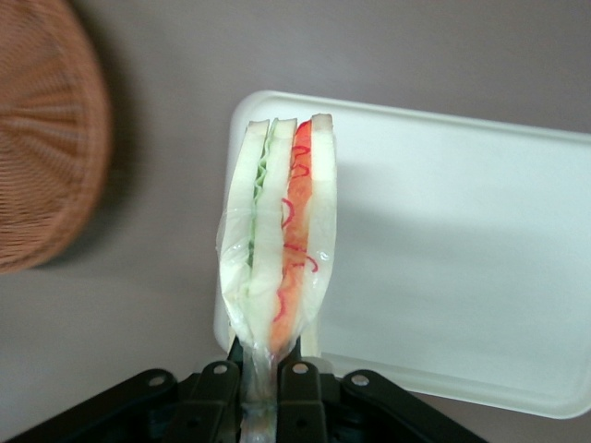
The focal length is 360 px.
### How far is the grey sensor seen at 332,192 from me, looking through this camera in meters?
I don't see the grey sensor anywhere in the frame.

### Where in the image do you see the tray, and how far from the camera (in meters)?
462,278, 0.334 metres

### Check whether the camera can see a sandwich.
Yep

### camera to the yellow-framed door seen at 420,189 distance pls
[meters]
The camera can't see the yellow-framed door from here.

